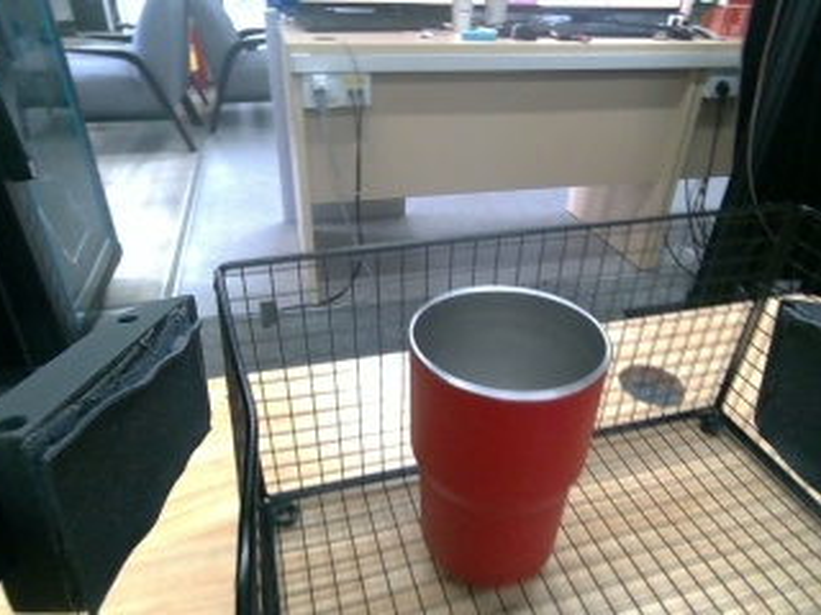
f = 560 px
Prompt: Exceeds 4 cm in width: the red cup at (511, 352)? Reply YES or NO.
Response: YES

Prompt: How much length does the red cup at (511, 352) have? No need to be exact. Use a full sentence.
Response: Taking its longest dimension, the red cup at (511, 352) measures about 14 cm.

